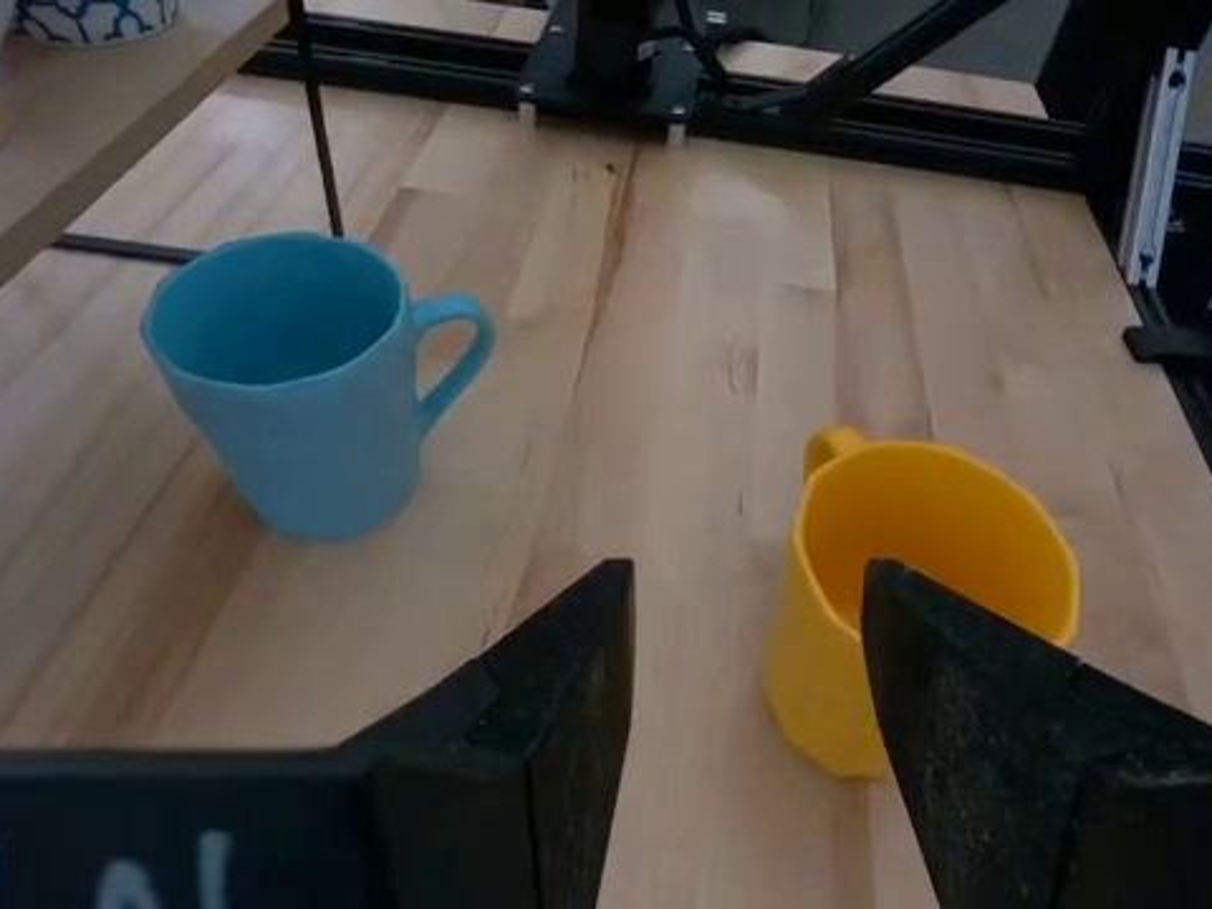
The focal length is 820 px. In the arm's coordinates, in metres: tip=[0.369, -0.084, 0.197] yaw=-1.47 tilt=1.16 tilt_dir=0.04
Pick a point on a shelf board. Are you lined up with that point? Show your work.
Shelf board: pixel (94, 102)
Where the gripper would land if it went straight down: below the picture
Offset right in the picture ≈ -0.207 m
Offset up in the picture ≈ 0.214 m
Picture right, in the arm's axes = (cos(yaw), sin(yaw)) = (cos(-1.47), sin(-1.47)) = (0.101, -0.995)
Picture up, in the arm's axes = (-sin(yaw), cos(yaw)) = (0.995, 0.101)
Move = offset right × picture right + offset up × picture up = -0.207 × (0.101, -0.995) + 0.214 × (0.995, 0.101) = (0.192, 0.228) m
Target = tip + move = (0.369, -0.084) + (0.192, 0.228) = (0.561, 0.144) m
Length of the move = √(0.192² + 0.228²) = 0.298 m
Lined up (within 0.02 m)? 0.298 ≥ 0.02, so no
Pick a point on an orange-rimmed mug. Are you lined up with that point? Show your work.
Orange-rimmed mug: pixel (902, 503)
Where the gripper would land if it went straight down: below the picture
Offset right in the picture ≈ 0.080 m
Offset up in the picture ≈ 0.132 m
Picture right, in the arm's axes = (cos(yaw), sin(yaw)) = (cos(-1.47), sin(-1.47)) = (0.101, -0.995)
Picture up, in the arm's axes = (-sin(yaw), cos(yaw)) = (0.995, 0.101)
Move = offset right × picture right + offset up × picture up = 0.080 × (0.101, -0.995) + 0.132 × (0.995, 0.101) = (0.139, -0.066) m
Target = tip + move = (0.369, -0.084) + (0.139, -0.066) = (0.508, -0.150) m
Length of the move = √(0.139² + (-0.066)²) = 0.154 m
Lined up (within 0.02 m)? 0.154 ≥ 0.02, so no
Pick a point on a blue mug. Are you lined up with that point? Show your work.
Blue mug: pixel (286, 326)
Where the gripper would land if it went straight down: below the picture
Offset right in the picture ≈ -0.160 m
Offset up in the picture ≈ 0.212 m
Picture right, in the arm's axes = (cos(yaw), sin(yaw)) = (cos(-1.47), sin(-1.47)) = (0.101, -0.995)
Picture up, in the arm's axes = (-sin(yaw), cos(yaw)) = (0.995, 0.101)
Move = offset right × picture right + offset up × picture up = -0.160 × (0.101, -0.995) + 0.212 × (0.995, 0.101) = (0.195, 0.181) m
Target = tip + move = (0.369, -0.084) + (0.195, 0.181) = (0.564, 0.097) m
Length of the move = √(0.195² + 0.181²) = 0.266 m
Lined up (within 0.02 m)? 0.266 ≥ 0.02, so no
